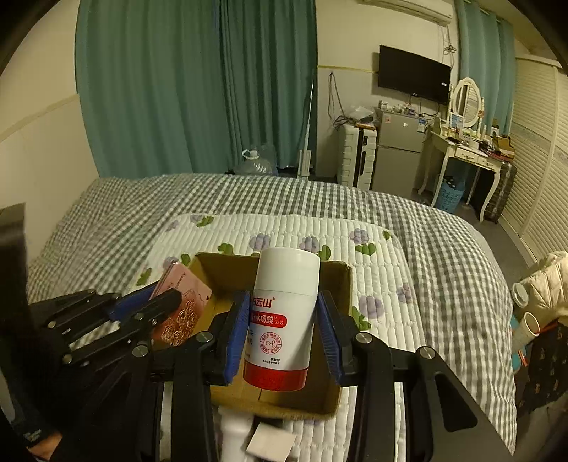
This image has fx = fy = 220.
In this picture, how far from the camera is point [280, 212] in cm? Round it. Tell me briefly.
The z-distance from the camera to point [280, 212] is 52 centimetres.

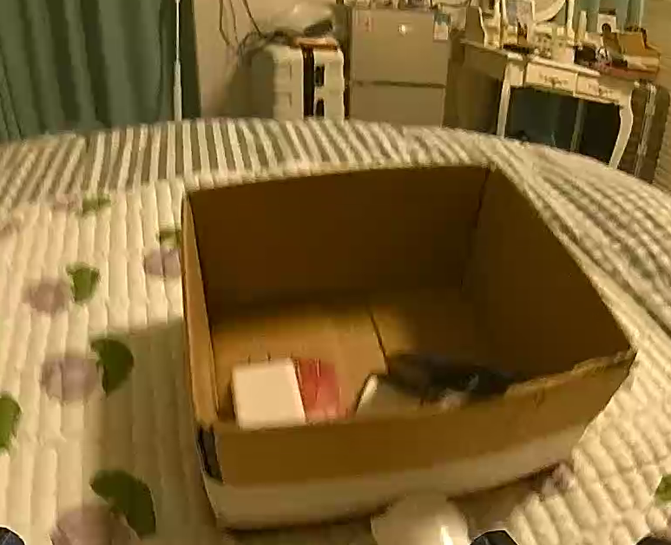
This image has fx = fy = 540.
In this picture, how far from the camera is point [472, 46] in cm? Round it. Tell me briefly.
The z-distance from the camera to point [472, 46] is 217 centimetres.

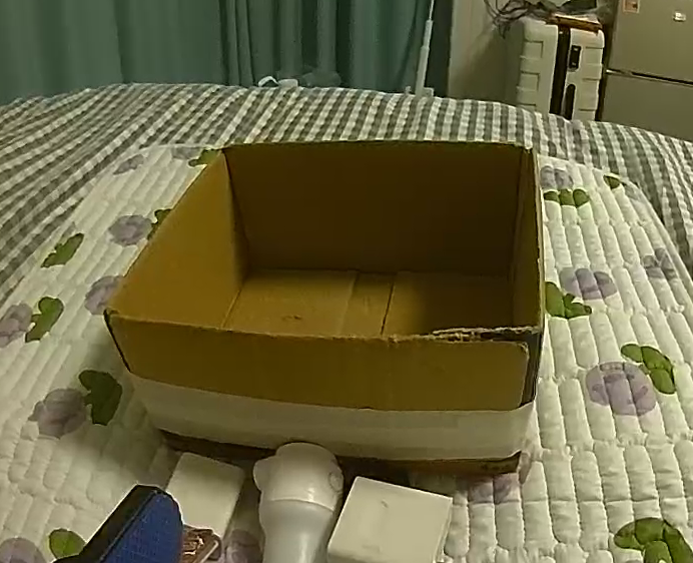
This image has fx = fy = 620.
In this picture, how far from the camera is point [327, 23] in cm? Round it. Tell me briefly.
The z-distance from the camera to point [327, 23] is 235 centimetres.

